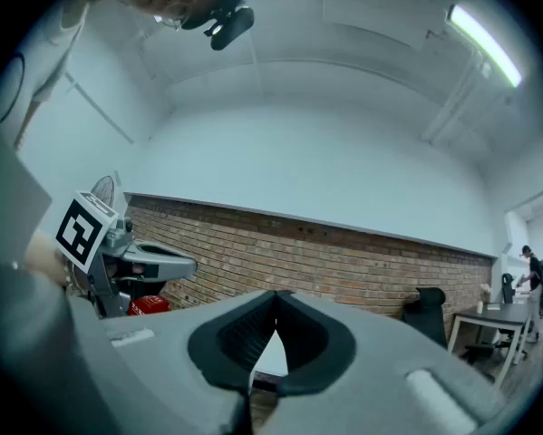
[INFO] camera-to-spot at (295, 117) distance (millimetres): 1276
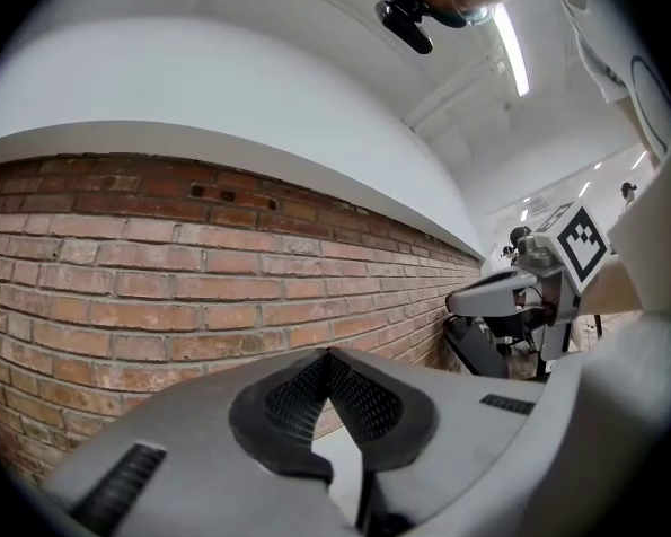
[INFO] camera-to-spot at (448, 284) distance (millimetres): 1079
